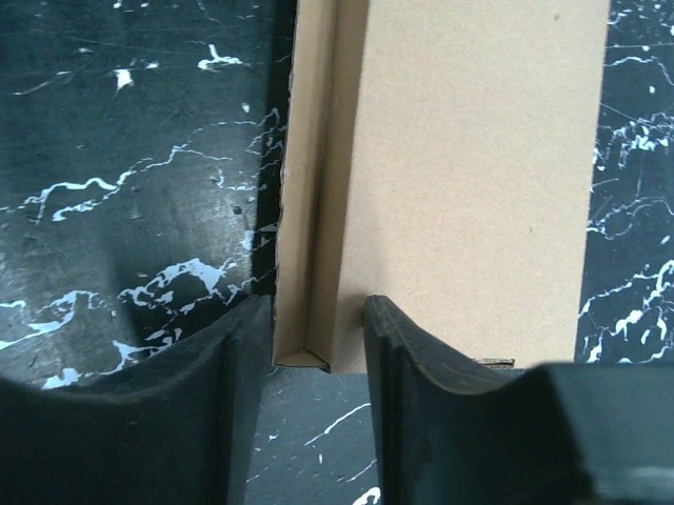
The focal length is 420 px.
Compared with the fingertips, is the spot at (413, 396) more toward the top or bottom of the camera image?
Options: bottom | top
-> bottom
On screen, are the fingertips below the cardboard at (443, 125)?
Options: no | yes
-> yes
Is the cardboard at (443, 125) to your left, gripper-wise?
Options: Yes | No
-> No
